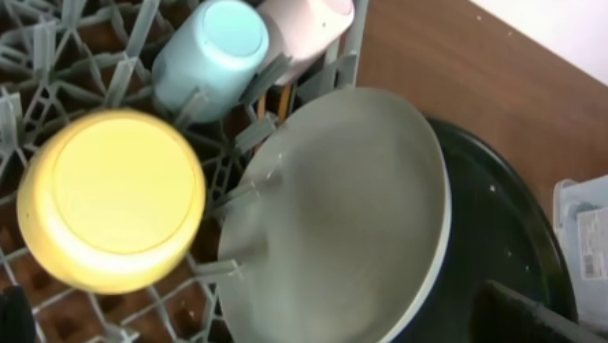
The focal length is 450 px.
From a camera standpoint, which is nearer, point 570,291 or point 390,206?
point 390,206

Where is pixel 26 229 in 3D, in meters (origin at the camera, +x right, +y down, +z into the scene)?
(-0.162, 0.034, 0.245)

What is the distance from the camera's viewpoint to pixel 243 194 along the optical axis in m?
0.346

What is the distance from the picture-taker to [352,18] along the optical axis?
366 mm

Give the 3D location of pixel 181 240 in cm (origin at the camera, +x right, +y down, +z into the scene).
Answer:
(-7.3, 4.1, 26.1)

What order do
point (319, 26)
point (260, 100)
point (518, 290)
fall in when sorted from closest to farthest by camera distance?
point (319, 26) → point (260, 100) → point (518, 290)

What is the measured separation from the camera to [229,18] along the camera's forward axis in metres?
0.299

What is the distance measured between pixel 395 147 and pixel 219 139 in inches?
6.55

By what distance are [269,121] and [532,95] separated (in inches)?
19.48

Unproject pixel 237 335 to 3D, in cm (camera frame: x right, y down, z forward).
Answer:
(-4.3, 10.5, 28.7)

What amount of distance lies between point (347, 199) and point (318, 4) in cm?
15.6

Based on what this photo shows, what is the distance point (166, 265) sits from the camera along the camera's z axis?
0.261 metres

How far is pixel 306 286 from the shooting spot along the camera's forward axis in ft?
0.958

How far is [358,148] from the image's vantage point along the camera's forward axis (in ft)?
0.984

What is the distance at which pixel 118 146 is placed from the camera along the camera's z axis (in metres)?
0.253

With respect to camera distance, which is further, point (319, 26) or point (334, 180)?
point (319, 26)

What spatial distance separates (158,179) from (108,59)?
144 mm

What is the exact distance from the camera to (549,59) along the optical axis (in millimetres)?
712

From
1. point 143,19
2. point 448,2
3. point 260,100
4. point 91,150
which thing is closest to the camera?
point 91,150

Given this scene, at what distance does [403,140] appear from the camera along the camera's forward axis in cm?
26.9

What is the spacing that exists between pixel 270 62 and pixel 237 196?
0.109 metres

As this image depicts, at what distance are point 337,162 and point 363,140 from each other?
0.027 metres

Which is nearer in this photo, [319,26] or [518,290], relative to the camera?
[319,26]
